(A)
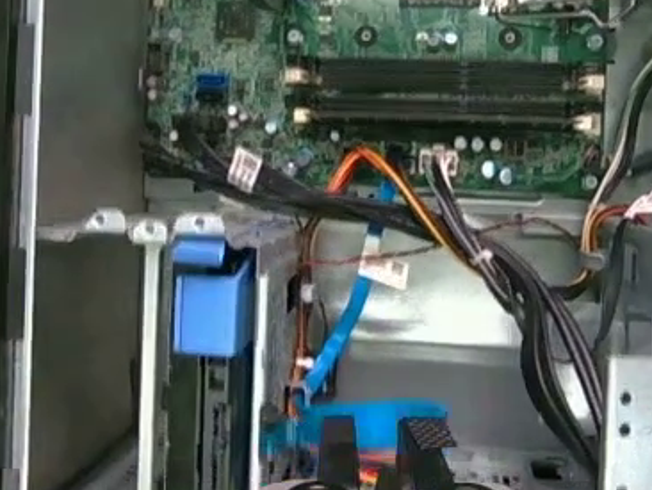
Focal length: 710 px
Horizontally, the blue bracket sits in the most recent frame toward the left.
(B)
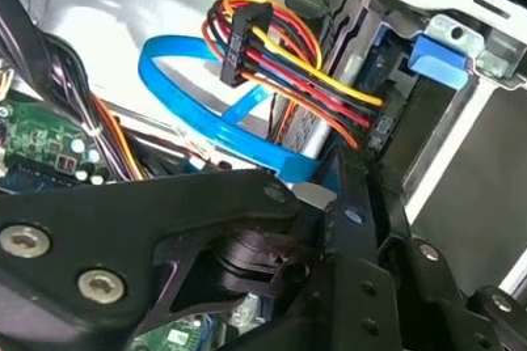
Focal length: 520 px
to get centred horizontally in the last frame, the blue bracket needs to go left.
